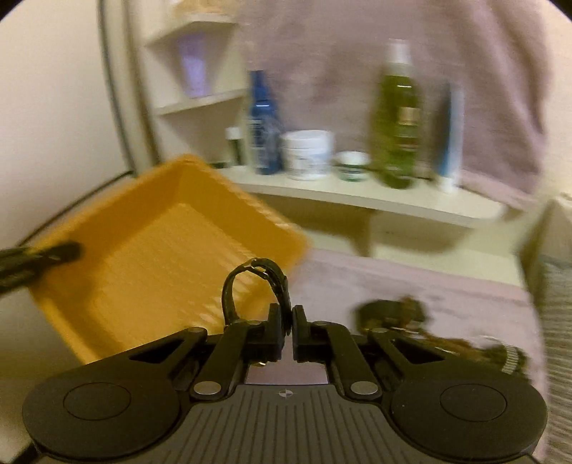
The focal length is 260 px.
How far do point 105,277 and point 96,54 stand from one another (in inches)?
20.69

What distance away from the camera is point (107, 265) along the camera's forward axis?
0.261 m

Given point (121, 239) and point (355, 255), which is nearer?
point (121, 239)

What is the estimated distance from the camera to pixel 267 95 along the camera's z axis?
0.324 metres

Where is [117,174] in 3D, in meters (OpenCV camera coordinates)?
(-0.396, -0.171, 0.527)

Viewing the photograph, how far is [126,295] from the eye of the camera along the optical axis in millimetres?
256

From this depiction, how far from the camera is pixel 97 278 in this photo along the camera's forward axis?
24.7cm

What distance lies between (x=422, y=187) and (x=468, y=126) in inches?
4.16

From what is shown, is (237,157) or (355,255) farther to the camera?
(237,157)

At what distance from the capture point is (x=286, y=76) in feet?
1.058

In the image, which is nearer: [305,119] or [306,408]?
[306,408]

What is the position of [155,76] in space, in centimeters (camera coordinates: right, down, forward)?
(-21.3, -27.9, 33.5)

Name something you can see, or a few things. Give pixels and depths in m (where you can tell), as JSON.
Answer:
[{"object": "black looped bracelet", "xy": [250, 282]}, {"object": "mauve cloth", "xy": [429, 285], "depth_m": 0.292}]

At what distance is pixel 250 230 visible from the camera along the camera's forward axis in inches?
13.87

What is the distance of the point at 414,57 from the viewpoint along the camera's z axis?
232 mm

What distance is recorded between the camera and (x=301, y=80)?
1.041 feet

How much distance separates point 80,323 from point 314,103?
0.396 metres

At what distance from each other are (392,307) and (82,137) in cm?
64.5
